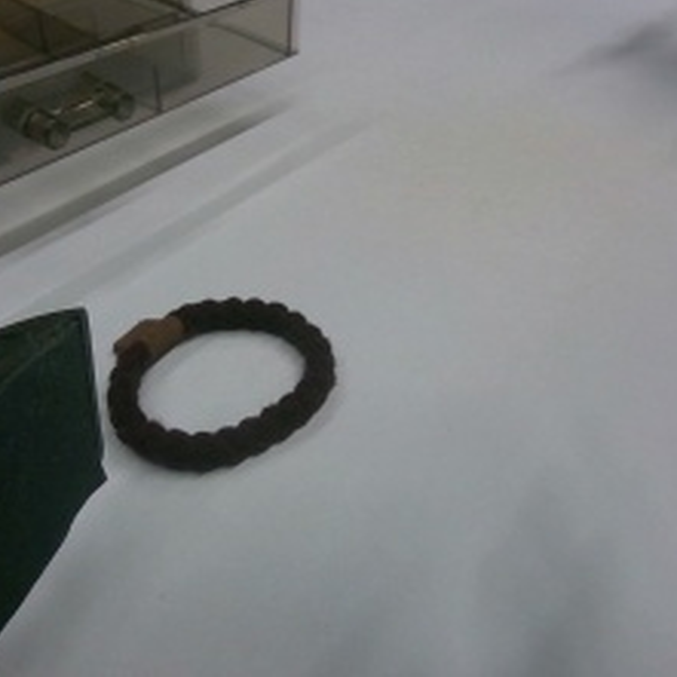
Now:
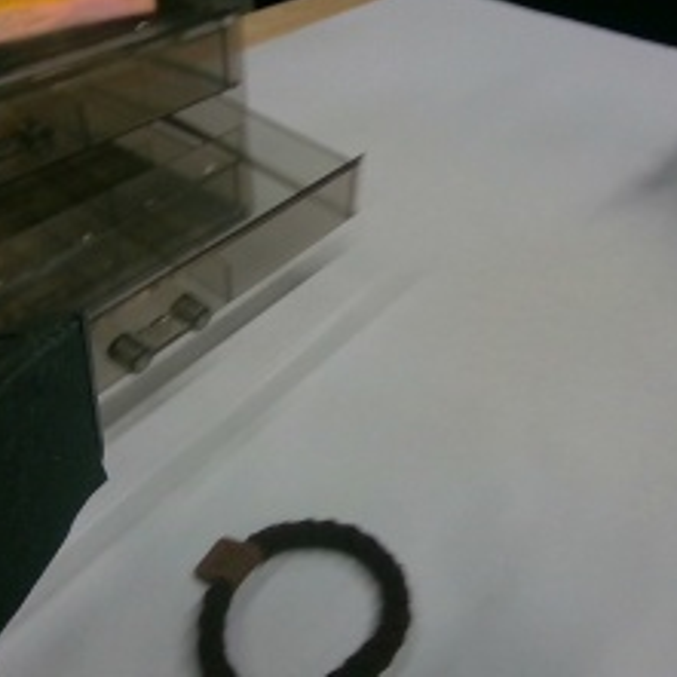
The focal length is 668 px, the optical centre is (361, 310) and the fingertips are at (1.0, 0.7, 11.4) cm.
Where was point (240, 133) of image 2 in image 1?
out of view
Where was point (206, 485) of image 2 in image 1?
[131, 280]
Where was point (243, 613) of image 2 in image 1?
[161, 378]
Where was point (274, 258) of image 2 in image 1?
[206, 81]
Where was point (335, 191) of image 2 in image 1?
[273, 21]
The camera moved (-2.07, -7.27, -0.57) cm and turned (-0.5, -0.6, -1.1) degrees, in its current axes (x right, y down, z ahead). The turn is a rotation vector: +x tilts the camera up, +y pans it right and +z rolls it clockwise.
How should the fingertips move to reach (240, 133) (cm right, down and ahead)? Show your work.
Same point in image 1: out of view, so can't triangulate
Depth ≈ 30.7 cm
Right of the camera = (x − centre x) × depth / focal length = (240 − 361) × 30.7 / 668 = -5.6 cm
Down from the camera = (y − centre y) × depth / focal length = (133 − 310) × 30.7 / 668 = -8.1 cm
From the fingertips = (right, down, depth) − fingertips = (-5.6, -8.1, 30.7) − (1.0, 0.7, 11.4) = (-6.6, -8.8, 19.3) cm
Is that point where the fingertips would close? no
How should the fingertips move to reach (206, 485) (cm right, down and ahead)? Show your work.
Same point in image 1: (131, 280)
Lens distortion: small
Corrected for the turn = (131, 280) rotated by (0.5, 0.6, 1.1) degrees = (139, 270)
Shift in y = 270 − 485 = -215 px
Pixels from centre = 270 − 310 = -40 px
Depth = (focal length × move down − pixels from centre × move ahead) / shift = (668 × (-7.27) − (-40) × (-0.57)) / (-215) = (-4856.36 − 22.8) / (-215) = -4879.16 / (-215) = 22.7 cm
Right of the camera = (x − centre x) × depth / focal length = (206 − 361) × 22.7 / 668 = -5.3 cm
Down from the camera = (y − centre y) × depth / focal length = (485 − 310) × 22.7 / 668 = 5.9 cm
From the fingertips = (right, down, depth) − fingertips = (-5.3, 5.9, 22.7) − (1.0, 0.7, 11.4) = (-6.3, 5.2, 11.3) cm
Is that point where the fingertips would close? no
